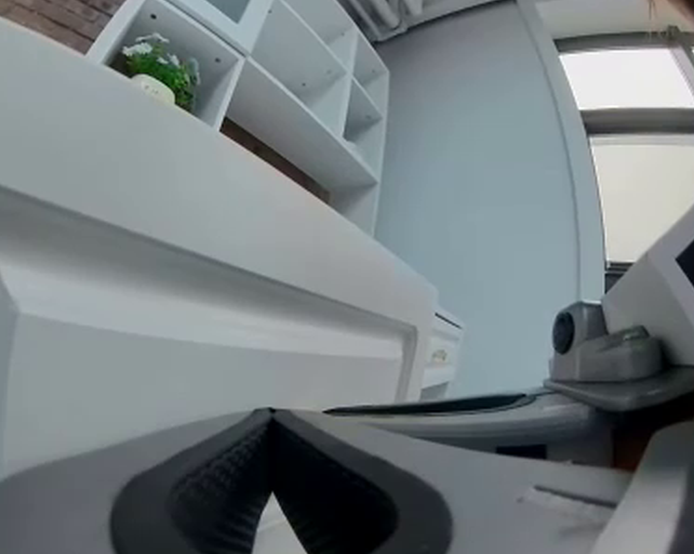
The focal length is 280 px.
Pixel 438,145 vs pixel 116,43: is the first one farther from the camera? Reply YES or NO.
YES
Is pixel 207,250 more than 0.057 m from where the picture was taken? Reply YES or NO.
YES
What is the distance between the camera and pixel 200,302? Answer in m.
I'd say 0.10 m.
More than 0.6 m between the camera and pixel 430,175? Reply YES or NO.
YES
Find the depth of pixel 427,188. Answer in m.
About 1.36 m from the camera.
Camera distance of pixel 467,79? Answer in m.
I'd say 1.38 m.
